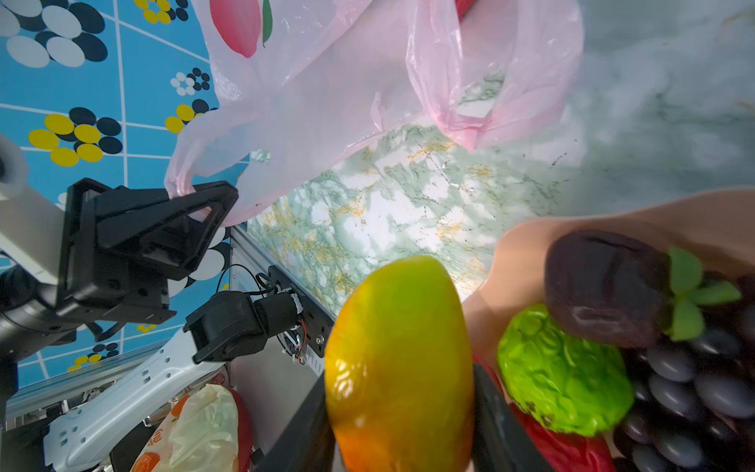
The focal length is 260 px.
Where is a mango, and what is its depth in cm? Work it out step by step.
Position in the image: (399, 384)
Opposite edges: (325, 364), (472, 364)
Span in the image = 472 − 325 = 147 px
True span ≈ 4.2 cm
Depth = focal length × true span ÷ span in the image = 260 × 4.2 ÷ 147 = 7.4 cm
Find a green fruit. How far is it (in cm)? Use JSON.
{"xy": [564, 374], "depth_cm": 14.7}
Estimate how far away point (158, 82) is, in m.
0.472
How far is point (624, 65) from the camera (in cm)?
17.5
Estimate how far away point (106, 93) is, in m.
0.433
